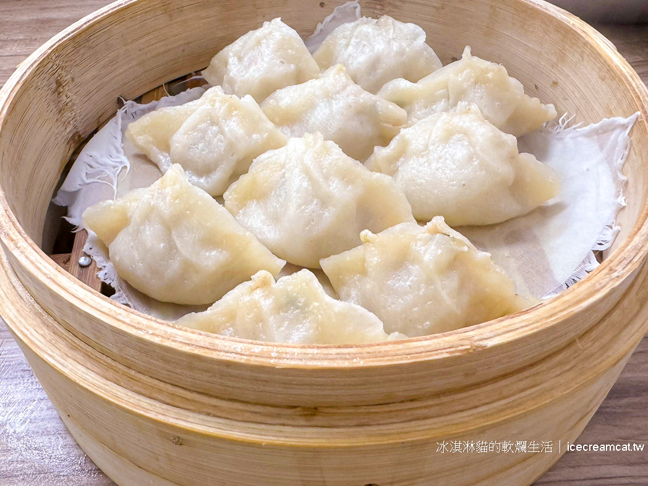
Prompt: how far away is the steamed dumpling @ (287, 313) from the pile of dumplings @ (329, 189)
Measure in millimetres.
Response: About 55 millimetres

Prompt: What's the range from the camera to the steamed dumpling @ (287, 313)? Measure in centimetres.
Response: About 26.9 centimetres

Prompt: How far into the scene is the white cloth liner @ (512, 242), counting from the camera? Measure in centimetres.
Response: About 32.4 centimetres

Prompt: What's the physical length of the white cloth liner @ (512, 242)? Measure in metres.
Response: About 0.199 metres

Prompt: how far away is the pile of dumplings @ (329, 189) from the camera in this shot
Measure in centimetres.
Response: About 30.8 centimetres

